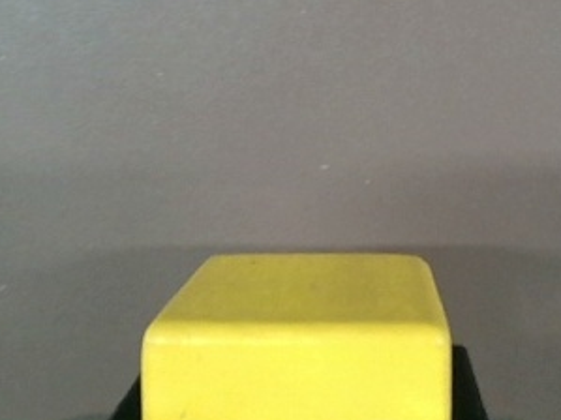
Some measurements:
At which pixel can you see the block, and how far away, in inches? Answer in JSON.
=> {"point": [295, 381], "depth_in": 4.7}
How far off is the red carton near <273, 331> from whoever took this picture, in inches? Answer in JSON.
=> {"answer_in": null}
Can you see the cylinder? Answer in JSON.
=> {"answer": false}
